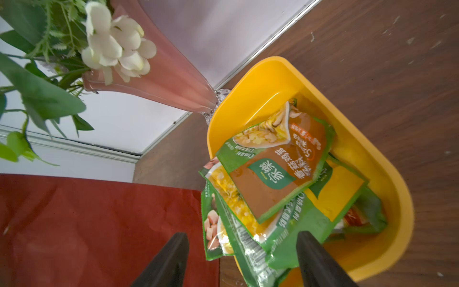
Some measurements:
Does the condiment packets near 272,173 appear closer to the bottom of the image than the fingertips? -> No
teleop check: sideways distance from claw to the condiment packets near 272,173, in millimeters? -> Right by 37 mm
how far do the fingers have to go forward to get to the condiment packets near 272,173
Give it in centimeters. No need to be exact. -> 7 cm
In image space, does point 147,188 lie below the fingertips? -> No
